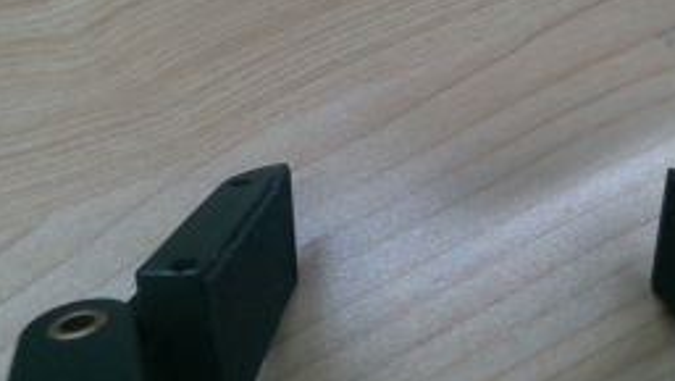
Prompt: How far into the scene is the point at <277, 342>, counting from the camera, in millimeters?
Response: 105mm

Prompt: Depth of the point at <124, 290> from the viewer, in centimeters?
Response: 11.4cm

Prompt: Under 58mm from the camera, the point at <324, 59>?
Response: no

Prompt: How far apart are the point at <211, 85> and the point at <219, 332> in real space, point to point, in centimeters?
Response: 8.0cm

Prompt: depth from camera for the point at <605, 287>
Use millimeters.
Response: 101mm

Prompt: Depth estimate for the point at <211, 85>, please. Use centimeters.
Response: 13.4cm

